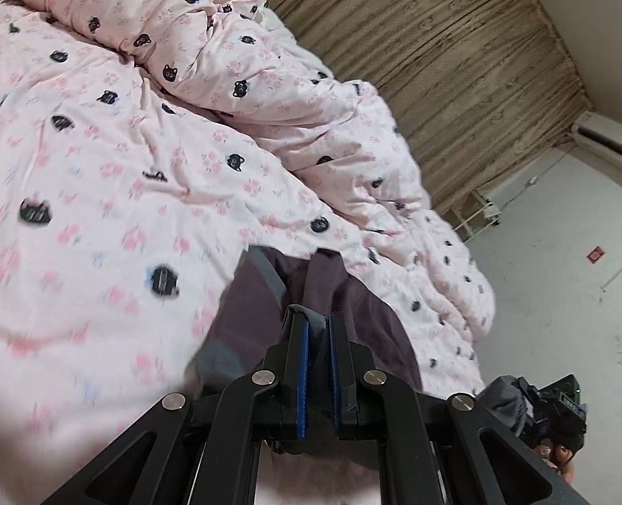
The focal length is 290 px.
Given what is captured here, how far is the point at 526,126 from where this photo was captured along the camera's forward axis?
1.70 metres

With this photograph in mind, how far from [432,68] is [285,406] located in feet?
7.31

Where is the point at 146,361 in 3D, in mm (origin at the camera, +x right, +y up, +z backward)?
(-111, -74, -162)

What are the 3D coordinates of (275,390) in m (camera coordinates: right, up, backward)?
(-0.010, -0.039, -0.075)

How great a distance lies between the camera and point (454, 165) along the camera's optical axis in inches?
78.91

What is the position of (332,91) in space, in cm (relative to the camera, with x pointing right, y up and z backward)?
(3.8, 28.8, -45.9)

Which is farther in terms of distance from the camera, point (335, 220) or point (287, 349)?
point (335, 220)

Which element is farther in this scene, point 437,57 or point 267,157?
point 437,57

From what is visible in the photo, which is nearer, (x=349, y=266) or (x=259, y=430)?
(x=259, y=430)

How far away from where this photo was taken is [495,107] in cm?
168.2

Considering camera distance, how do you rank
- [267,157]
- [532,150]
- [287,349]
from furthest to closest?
[532,150]
[267,157]
[287,349]

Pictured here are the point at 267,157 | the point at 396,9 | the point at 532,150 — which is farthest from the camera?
the point at 532,150

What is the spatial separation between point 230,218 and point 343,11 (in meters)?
1.98

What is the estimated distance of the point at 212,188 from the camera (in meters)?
0.33

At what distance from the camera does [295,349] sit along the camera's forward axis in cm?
9.4

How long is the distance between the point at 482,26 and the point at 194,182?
2.34m

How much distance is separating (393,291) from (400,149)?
0.926 ft

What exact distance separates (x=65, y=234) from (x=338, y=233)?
37.6 cm

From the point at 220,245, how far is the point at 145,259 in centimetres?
9.8

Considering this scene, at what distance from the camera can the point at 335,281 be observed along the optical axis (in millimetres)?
321

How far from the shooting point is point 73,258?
0.16 metres

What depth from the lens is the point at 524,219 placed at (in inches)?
68.88

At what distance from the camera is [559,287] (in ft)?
4.08
